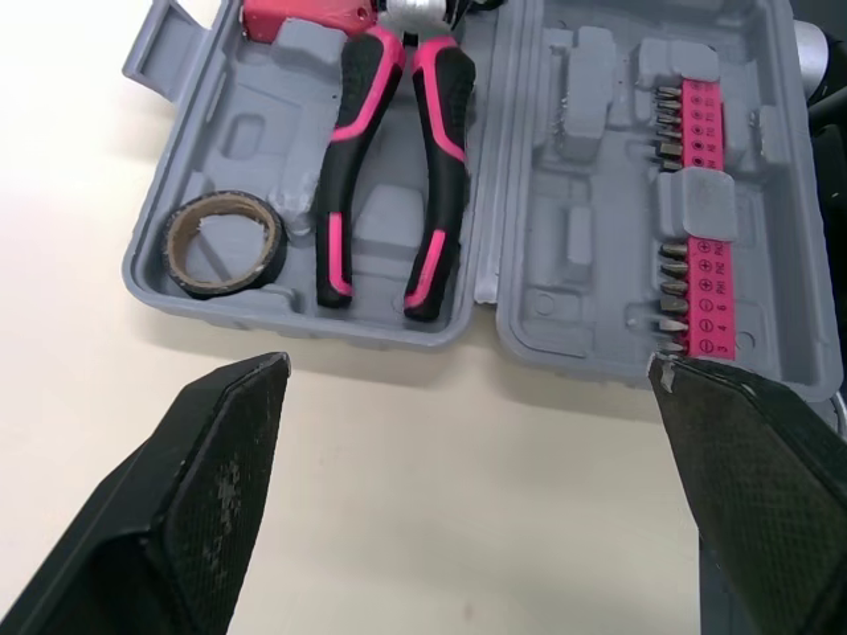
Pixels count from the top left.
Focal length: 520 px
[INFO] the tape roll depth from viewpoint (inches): 6.9
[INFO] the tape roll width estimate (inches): 1.7
